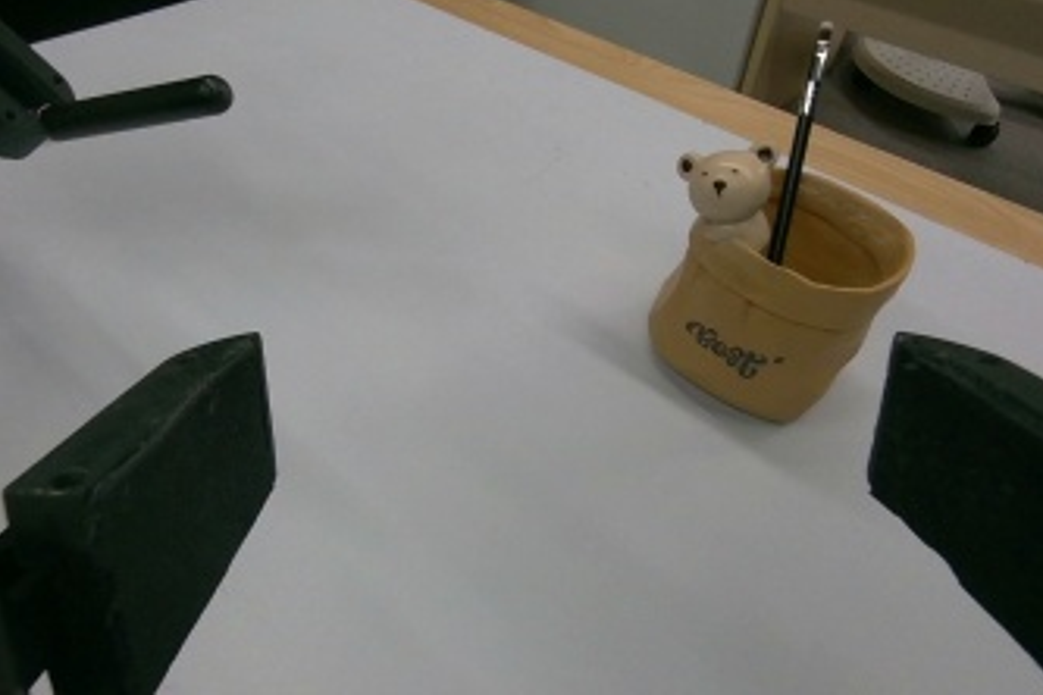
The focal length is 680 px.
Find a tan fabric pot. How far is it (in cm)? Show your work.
Pixel: (756, 324)
Opposite edges: (708, 388), (842, 188)
Size in the image = √((842 − 708)² + (388 − 188)²) = 241 px
Physical size ≈ 9.6 cm
Distance = focal length × physical size / size in the image = 680 × 9.6 / 241 = 27.1 cm
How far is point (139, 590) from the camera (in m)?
0.064
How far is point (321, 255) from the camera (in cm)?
34.1
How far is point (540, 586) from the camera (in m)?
0.227
